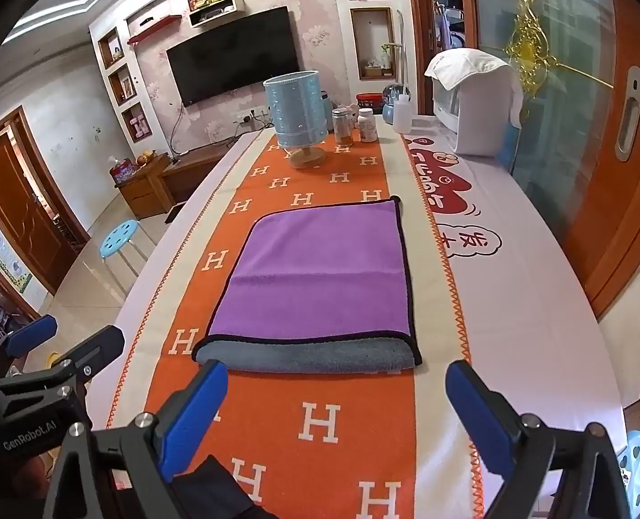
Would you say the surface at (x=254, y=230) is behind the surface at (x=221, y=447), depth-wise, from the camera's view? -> Yes.
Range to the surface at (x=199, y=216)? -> 63.1 centimeters.
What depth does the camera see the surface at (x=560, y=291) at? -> 31.5 centimeters or so.
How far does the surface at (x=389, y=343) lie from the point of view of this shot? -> It's roughly 30.3 centimeters from the lens.
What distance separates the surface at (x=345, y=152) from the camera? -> The surface at (x=345, y=152) sits about 72.8 centimeters away.
